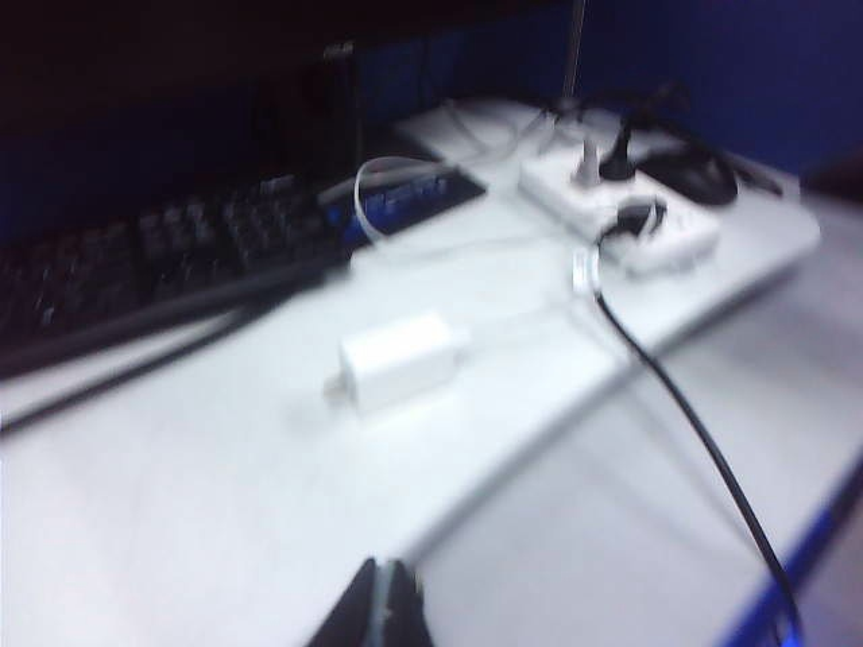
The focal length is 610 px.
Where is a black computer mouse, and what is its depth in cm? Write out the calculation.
Location: (691, 171)
Opposite edges: (657, 152), (735, 196)
Size in pixels = √((735 − 657)² + (196 − 152)²) = 90 px
Physical size ≈ 8.6 cm
Distance from the camera = focal length × physical size / size in pixels = 610 × 8.6 / 90 = 58.3 cm
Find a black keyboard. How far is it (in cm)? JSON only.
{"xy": [91, 289], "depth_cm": 44.4}
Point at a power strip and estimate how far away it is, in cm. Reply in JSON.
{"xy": [688, 235], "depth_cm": 51.0}
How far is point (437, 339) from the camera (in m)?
0.394
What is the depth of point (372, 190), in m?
0.601
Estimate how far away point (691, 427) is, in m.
0.455
